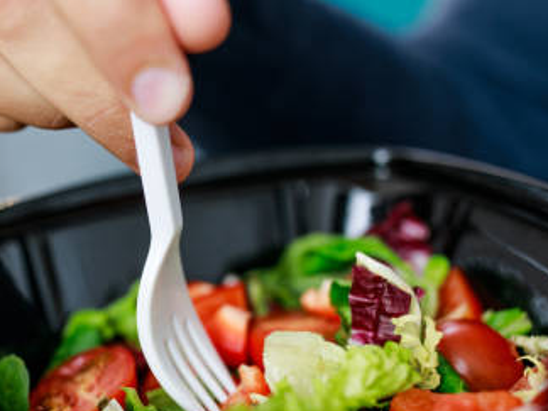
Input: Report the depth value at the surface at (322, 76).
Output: That's 53.0 cm.
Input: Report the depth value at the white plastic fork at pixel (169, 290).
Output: That's 38.0 cm.
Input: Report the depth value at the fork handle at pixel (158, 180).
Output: That's 35.6 cm.
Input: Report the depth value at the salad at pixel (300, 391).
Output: That's 35.0 cm.
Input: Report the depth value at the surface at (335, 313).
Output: That's 40.6 cm.
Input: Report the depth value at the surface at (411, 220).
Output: That's 43.4 cm.
